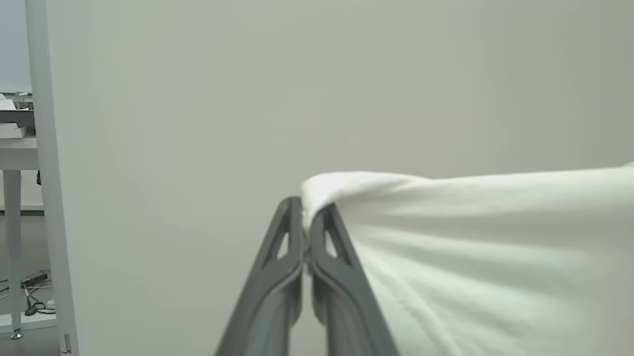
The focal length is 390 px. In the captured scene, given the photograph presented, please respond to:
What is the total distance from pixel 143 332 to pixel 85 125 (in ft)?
1.069

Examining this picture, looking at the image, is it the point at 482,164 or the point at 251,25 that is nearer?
the point at 251,25

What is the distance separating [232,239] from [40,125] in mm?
303

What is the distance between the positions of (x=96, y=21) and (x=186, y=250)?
0.335 metres

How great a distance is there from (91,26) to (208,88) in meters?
0.168

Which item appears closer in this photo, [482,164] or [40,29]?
[40,29]

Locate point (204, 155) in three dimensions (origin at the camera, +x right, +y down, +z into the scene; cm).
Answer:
(-15.9, -3.2, 53.7)

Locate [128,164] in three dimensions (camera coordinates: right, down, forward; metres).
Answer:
(-0.266, -0.019, 0.529)

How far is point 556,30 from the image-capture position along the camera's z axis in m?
0.555

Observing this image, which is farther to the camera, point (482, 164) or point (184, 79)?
point (482, 164)

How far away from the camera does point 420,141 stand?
0.565 m

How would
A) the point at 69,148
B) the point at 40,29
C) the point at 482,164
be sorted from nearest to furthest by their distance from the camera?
the point at 40,29
the point at 69,148
the point at 482,164

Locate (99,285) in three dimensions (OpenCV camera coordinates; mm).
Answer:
(-329, 164, 561)

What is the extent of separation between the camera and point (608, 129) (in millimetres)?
592

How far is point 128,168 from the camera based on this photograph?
0.530 meters

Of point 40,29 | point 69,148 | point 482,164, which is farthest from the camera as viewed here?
point 482,164

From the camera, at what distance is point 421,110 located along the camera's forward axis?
0.558 metres

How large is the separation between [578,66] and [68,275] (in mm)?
806

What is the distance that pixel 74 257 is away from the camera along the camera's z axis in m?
0.548

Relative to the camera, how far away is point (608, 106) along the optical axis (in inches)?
23.04

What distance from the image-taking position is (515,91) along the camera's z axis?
566 millimetres

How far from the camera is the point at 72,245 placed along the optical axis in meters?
0.544

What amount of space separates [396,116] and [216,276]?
353 mm
